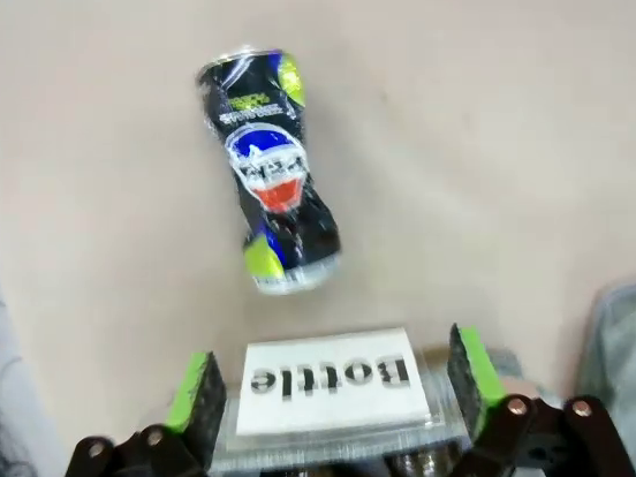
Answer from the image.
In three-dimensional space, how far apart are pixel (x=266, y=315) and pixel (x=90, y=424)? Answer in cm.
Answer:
~18.8 cm.
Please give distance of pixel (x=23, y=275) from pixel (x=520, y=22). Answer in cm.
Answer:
~42.3 cm.
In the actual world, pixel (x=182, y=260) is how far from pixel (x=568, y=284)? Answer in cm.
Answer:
~28.9 cm.
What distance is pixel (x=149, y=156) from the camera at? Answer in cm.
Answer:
~26.0 cm.
